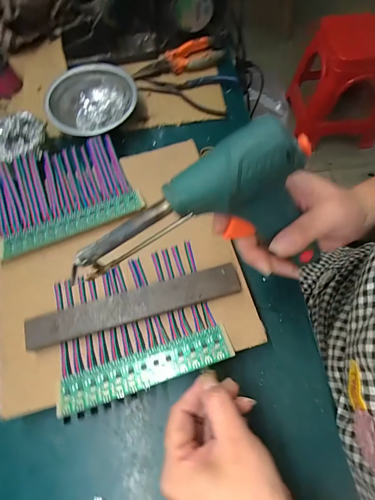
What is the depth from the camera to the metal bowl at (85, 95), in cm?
44.0
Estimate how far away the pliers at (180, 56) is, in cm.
48.6
